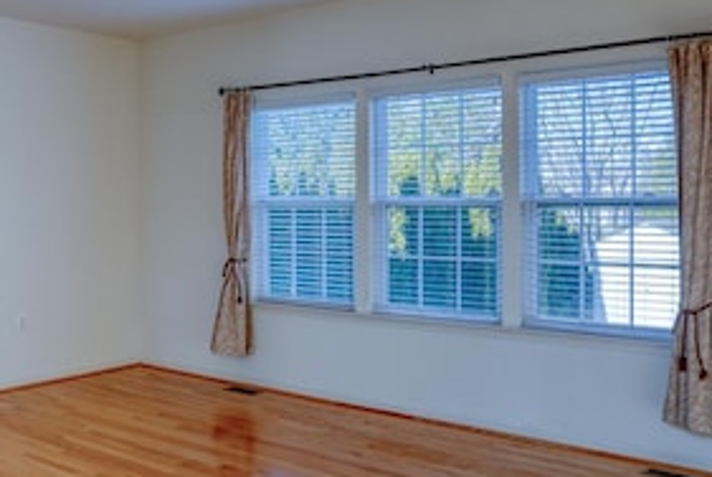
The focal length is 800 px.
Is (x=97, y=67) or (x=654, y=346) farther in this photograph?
(x=97, y=67)

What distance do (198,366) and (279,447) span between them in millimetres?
1932

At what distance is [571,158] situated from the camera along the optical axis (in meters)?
4.67

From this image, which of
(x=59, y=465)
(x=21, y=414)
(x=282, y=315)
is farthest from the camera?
(x=282, y=315)

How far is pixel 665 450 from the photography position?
448cm

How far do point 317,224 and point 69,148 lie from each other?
2.06 m

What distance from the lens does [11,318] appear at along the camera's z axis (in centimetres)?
559

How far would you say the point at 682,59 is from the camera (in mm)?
4254

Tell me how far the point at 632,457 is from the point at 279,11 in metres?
3.52

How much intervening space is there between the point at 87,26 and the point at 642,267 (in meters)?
4.11

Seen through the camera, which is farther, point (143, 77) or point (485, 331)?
point (143, 77)

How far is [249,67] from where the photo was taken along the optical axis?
19.1ft

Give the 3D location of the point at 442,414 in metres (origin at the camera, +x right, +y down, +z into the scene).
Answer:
(0.49, 1.07, 5.11)

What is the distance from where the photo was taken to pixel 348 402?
5487 mm

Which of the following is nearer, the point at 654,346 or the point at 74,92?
the point at 654,346

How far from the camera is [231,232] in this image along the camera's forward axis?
587 cm

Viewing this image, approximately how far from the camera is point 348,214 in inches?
218

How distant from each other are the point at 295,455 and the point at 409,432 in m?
0.82

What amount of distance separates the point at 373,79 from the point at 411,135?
1.46 feet

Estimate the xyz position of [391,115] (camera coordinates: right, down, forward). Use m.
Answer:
(0.20, -0.80, 5.30)

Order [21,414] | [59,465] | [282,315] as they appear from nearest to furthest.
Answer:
[59,465], [21,414], [282,315]

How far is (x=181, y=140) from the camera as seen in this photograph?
6265mm

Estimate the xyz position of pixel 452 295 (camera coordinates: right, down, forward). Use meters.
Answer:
(0.56, 0.34, 5.14)
